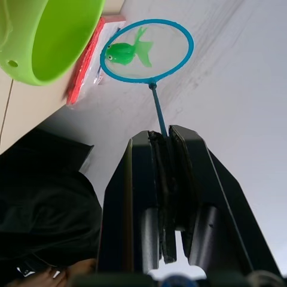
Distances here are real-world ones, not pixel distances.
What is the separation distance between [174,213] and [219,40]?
0.676 m

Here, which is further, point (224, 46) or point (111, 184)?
point (224, 46)

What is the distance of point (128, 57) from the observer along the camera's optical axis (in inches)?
7.13

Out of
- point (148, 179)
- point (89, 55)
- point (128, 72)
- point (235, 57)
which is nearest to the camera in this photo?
point (148, 179)

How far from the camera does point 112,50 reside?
0.174 metres

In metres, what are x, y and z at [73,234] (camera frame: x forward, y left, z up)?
(0.810, 0.244, -0.316)

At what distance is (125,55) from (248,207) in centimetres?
15.0

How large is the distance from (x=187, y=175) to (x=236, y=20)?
676mm

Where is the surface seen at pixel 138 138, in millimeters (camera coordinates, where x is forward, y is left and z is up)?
(81, 2, 2)

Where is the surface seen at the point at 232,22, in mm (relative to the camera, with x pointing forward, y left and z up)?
(613, -233, 318)

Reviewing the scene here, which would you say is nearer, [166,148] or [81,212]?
[166,148]

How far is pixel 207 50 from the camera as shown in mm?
659

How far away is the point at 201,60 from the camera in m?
0.675

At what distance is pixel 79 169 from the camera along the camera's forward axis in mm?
947

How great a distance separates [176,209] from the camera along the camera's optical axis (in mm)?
68

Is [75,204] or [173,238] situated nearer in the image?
[173,238]

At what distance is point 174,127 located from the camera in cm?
8.6

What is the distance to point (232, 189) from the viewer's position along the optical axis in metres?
0.065

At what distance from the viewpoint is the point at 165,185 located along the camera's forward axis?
0.218 ft

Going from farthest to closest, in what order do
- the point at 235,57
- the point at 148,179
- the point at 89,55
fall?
the point at 235,57, the point at 89,55, the point at 148,179

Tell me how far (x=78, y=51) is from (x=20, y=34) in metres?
0.098

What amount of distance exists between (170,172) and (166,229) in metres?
0.017

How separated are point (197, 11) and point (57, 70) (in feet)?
1.738
